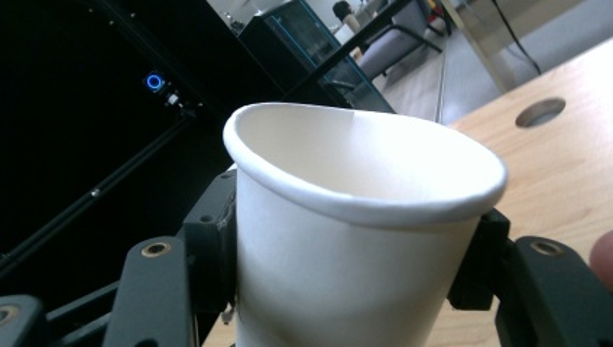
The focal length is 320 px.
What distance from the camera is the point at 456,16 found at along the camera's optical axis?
1.285m

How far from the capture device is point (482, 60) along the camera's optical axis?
4.459 feet

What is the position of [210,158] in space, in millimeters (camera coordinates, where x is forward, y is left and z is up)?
(1462, 442, 69)

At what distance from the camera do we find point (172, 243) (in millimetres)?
67

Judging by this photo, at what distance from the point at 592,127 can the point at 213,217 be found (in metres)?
0.364

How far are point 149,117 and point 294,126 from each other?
144.0cm

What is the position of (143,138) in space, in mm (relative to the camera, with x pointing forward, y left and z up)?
(1314, 678, 147)

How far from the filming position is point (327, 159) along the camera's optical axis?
0.112m

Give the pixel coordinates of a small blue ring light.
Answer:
(153,81)

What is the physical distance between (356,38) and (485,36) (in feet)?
2.059

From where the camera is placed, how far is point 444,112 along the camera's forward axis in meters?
2.038

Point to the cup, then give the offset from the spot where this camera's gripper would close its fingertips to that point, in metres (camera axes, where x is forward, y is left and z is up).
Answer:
[347,246], offset (-0.058, 0.002, -0.006)

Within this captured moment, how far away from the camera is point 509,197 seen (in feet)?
0.985

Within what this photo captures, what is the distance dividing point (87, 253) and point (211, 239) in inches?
49.93

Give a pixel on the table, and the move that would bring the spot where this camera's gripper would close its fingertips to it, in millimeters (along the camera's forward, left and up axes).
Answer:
(571, 165), offset (163, -227, 13)

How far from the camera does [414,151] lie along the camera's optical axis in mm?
98

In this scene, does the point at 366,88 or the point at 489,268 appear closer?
the point at 489,268

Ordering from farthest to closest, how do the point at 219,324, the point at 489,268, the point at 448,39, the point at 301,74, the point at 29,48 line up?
the point at 448,39 > the point at 301,74 > the point at 29,48 > the point at 219,324 > the point at 489,268

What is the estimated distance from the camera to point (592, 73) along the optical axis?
1.126ft

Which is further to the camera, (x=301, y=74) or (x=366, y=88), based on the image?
(x=366, y=88)
